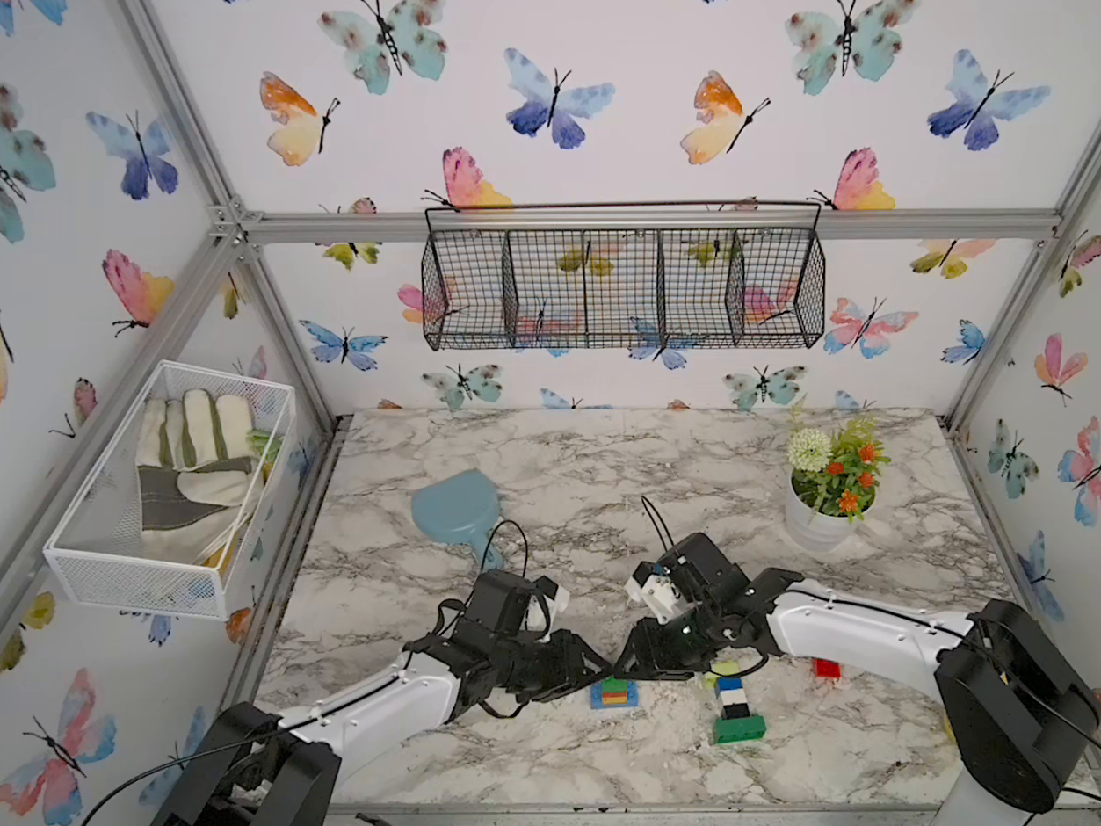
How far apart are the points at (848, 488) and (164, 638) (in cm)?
93.7
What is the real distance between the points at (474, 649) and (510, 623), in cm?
4.7
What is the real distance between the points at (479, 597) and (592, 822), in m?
0.345
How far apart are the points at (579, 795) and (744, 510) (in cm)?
51.9
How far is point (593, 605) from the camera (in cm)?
99.5
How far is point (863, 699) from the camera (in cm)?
90.5
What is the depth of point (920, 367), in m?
1.185
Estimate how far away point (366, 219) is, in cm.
95.0
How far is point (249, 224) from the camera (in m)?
0.940
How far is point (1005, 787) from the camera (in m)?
0.488
